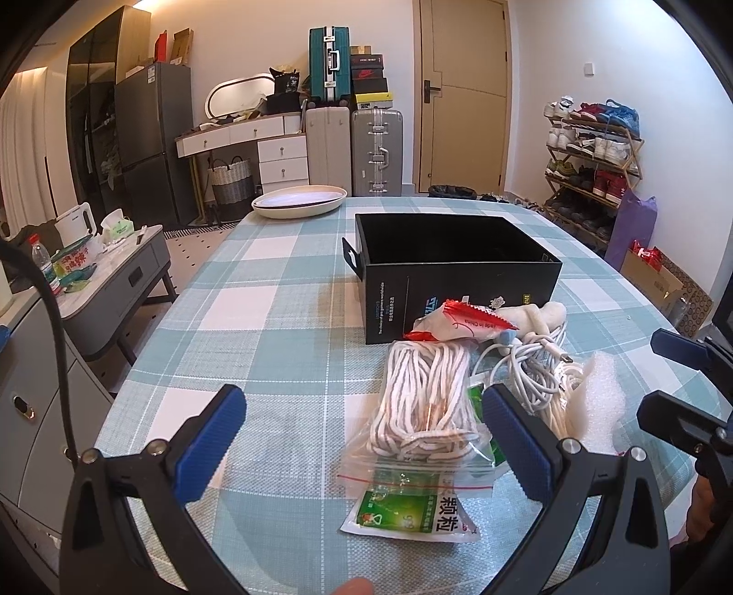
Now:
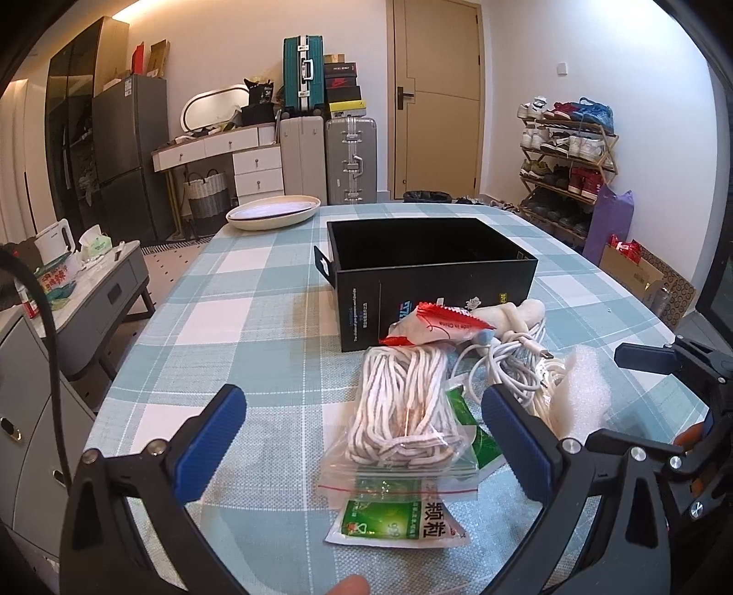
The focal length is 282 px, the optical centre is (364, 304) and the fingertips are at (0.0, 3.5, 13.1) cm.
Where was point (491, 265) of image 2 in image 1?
[517, 265]
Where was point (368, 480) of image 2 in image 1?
[387, 472]
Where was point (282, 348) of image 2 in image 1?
[306, 338]
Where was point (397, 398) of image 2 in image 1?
[420, 393]
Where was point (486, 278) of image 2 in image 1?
[511, 279]
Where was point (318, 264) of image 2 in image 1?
[346, 256]
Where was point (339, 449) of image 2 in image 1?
[360, 441]
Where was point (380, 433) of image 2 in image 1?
[402, 427]
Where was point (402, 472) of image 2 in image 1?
[421, 466]
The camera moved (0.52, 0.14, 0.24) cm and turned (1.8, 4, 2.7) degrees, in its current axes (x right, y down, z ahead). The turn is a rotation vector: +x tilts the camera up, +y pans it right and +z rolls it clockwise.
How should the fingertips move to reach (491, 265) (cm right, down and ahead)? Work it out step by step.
Same point in image 1: (517, 265)
Lens distortion: too large to triangulate
Depth ≈ 20.6 cm
Right of the camera ≈ 10.1 cm
Down from the camera ≈ -3.1 cm
From the fingertips = (right, down, depth) − fingertips = (10.1, -3.1, 20.6) − (0.0, 3.5, 13.1) = (10.1, -6.6, 7.5) cm
Between the fingers? no
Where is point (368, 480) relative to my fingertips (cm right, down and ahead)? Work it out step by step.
Same point in image 1: (387, 472)
Lens distortion: too large to triangulate
Depth ≈ 11.6 cm
Right of the camera ≈ 0.2 cm
Down from the camera ≈ 8.4 cm
From the fingertips = (right, down, depth) − fingertips = (0.2, 8.4, 11.6) − (0.0, 3.5, 13.1) = (0.2, 4.9, -1.5) cm
Between the fingers? no
